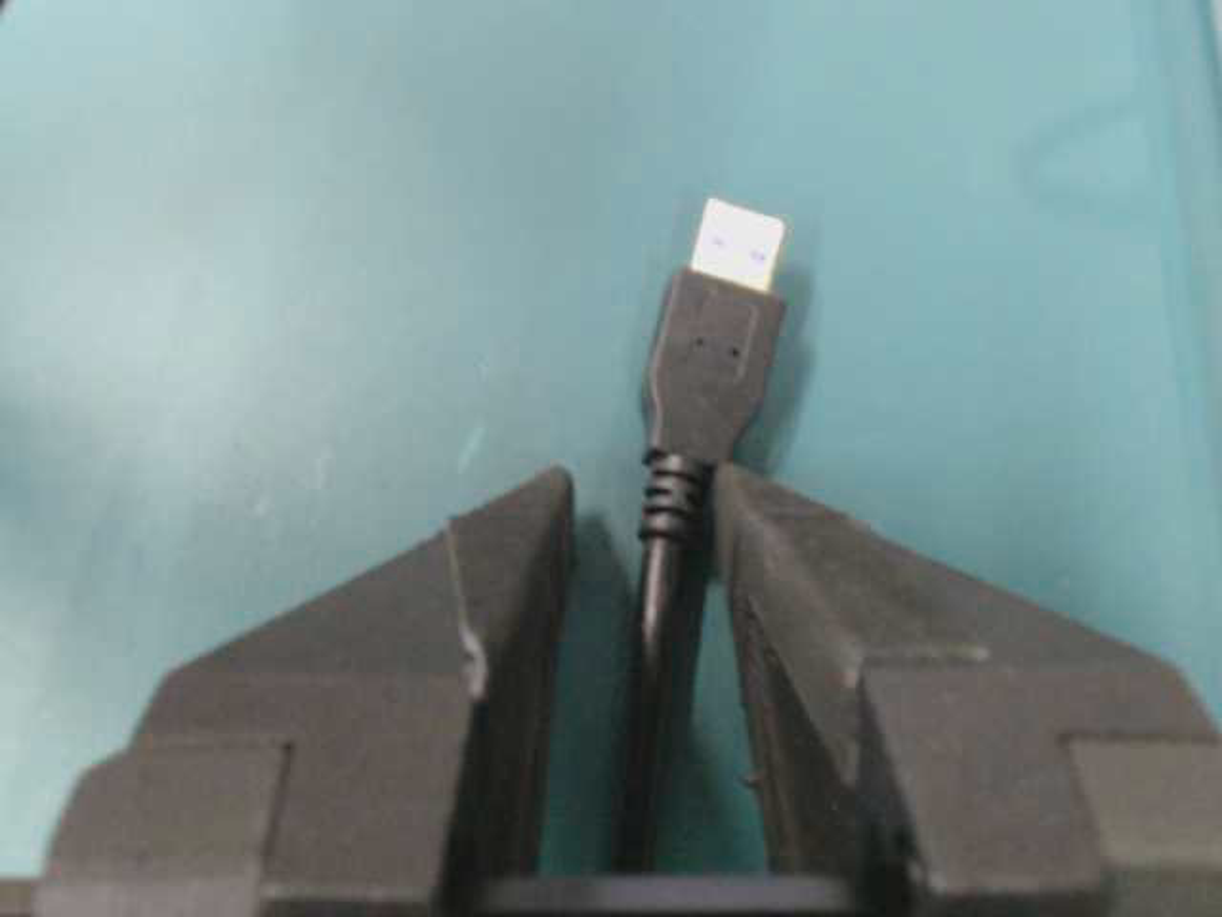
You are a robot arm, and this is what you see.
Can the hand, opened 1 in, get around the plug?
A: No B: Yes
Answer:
B
